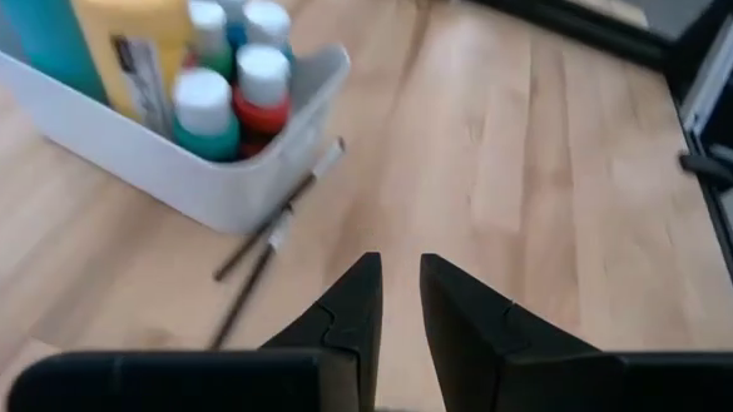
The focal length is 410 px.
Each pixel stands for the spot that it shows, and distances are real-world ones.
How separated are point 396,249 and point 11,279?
0.23m

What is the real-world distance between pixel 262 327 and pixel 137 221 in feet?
0.36

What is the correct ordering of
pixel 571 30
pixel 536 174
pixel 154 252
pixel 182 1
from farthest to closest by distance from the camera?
1. pixel 571 30
2. pixel 536 174
3. pixel 154 252
4. pixel 182 1

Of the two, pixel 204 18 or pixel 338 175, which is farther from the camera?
pixel 338 175

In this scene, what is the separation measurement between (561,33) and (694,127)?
7.84 inches

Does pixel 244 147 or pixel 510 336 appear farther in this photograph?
pixel 244 147

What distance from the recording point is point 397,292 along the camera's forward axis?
27.6cm

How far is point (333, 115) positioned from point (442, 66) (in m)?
0.15

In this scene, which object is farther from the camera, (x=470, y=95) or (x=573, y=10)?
(x=573, y=10)

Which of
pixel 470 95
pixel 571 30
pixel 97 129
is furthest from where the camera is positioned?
pixel 571 30

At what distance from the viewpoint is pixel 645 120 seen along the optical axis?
472mm

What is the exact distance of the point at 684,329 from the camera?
31.3 centimetres

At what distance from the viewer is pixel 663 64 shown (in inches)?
21.26

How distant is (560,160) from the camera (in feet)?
1.29

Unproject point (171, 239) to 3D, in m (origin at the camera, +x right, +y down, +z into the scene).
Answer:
(-0.126, 0.022, 0.260)

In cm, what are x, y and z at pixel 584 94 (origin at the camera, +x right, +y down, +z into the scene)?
(25.5, -13.1, 47.3)

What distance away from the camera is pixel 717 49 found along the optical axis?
0.48 meters

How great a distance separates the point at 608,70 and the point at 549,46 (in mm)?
83

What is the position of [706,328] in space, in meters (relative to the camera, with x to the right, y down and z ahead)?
(0.268, 0.097, 0.319)

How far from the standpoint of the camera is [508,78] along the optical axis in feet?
1.49

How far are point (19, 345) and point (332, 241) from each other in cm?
18.2

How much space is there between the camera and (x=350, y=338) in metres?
0.06

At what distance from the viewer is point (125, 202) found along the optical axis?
0.878ft
